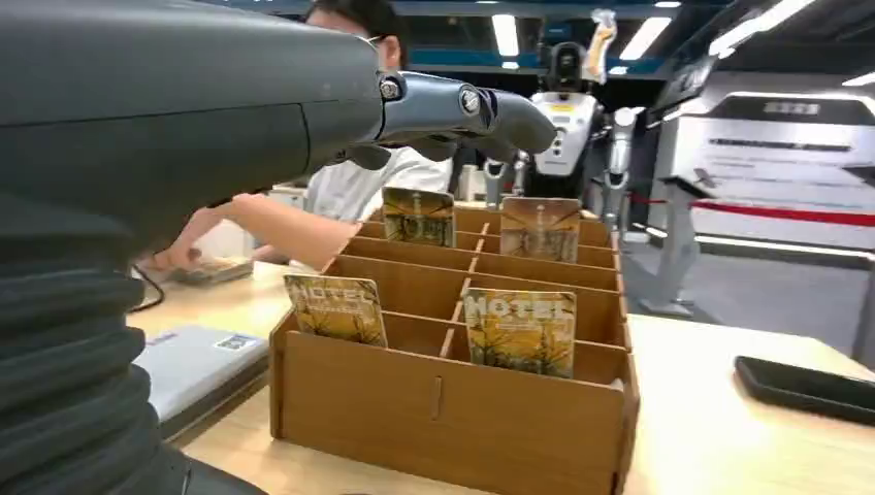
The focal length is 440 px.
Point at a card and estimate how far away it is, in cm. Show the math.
Position in the image: (518, 320)
Endpoints: (468, 329), (574, 335)
Size in the image = sqrt((574 - 468)^2 + (335 - 329)^2) = 106 px
Physical size ≈ 5.2 cm
Distance = focal length * physical size / size in the image = 440 * 5.2 / 106 = 21.6 cm
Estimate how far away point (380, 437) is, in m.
0.247
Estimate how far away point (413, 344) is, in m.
0.263
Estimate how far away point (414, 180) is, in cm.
65.9
